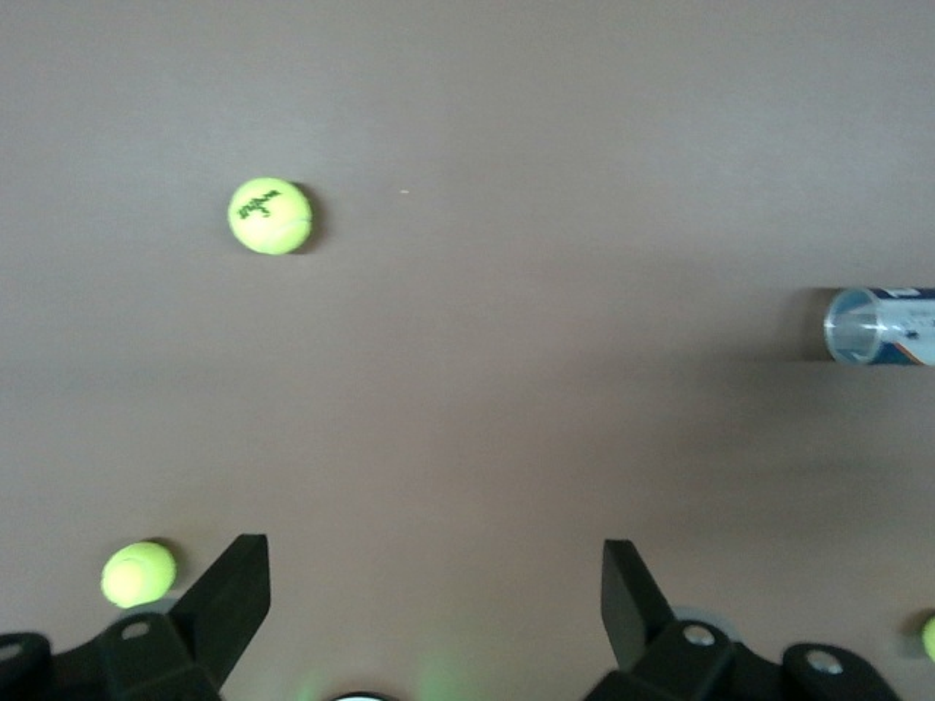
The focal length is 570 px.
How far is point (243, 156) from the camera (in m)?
0.53
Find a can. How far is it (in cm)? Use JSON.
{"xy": [874, 327], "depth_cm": 49.7}
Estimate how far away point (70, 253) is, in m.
0.56
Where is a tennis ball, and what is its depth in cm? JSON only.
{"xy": [268, 212], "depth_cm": 48.8}
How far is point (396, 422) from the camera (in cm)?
60.1
